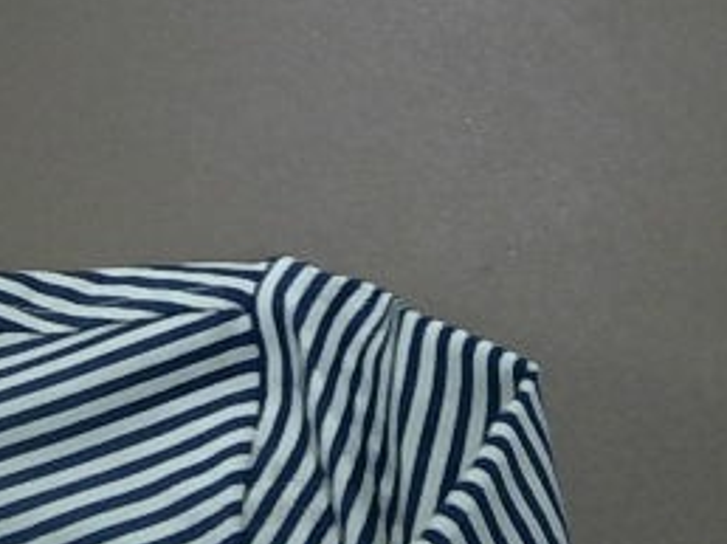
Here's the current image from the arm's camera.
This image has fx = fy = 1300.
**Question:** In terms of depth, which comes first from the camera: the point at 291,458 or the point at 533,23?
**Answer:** point at 291,458

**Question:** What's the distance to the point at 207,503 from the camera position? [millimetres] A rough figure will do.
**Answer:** 278

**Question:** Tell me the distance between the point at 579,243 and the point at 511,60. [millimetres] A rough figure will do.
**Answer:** 50

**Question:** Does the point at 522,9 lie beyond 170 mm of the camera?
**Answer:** Yes

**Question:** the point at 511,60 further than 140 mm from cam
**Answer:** Yes

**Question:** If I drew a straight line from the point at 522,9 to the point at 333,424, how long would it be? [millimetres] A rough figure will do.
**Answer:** 117

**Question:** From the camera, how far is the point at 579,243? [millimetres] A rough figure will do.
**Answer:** 301

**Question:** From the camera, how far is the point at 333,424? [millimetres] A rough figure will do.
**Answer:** 276

